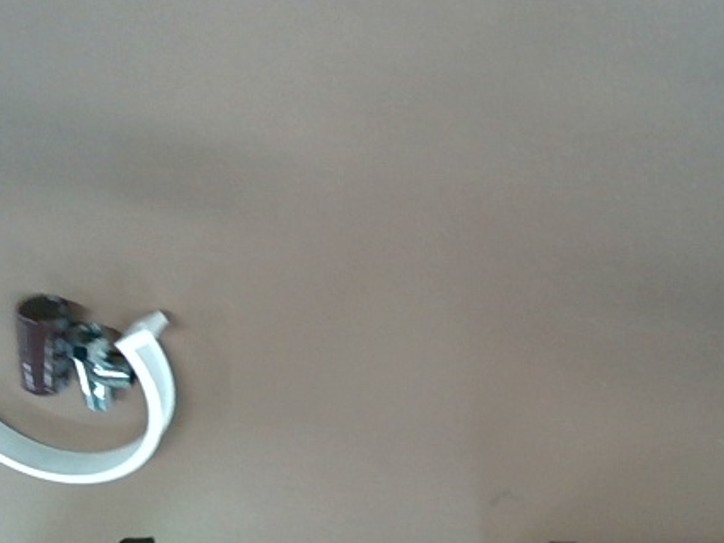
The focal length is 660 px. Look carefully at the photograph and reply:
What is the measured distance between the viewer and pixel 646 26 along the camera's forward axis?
0.324 m

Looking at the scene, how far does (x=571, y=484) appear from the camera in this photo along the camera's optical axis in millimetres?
459

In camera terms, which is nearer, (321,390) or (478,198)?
(478,198)

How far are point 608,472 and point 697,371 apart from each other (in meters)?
0.098

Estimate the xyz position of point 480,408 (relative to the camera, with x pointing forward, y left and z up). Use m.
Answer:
(0.436, -0.080, -0.093)

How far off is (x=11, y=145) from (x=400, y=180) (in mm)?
220

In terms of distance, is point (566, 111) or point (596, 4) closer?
point (596, 4)

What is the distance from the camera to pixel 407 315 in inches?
16.13

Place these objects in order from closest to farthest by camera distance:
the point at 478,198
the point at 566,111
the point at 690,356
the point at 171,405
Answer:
the point at 566,111 < the point at 478,198 < the point at 690,356 < the point at 171,405

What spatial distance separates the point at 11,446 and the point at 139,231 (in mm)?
207

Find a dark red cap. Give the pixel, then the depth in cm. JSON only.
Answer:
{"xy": [48, 349], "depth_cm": 41.7}

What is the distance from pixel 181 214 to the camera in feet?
1.296

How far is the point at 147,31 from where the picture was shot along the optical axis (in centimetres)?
35.1

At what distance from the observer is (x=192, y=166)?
0.381m

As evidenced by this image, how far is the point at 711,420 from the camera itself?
422 millimetres

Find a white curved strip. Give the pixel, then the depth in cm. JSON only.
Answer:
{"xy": [82, 468], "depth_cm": 47.8}

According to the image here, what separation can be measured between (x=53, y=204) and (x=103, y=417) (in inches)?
6.34

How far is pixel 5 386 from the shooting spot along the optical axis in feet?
1.538

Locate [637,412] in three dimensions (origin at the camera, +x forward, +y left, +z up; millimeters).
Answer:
(425, -184, -94)
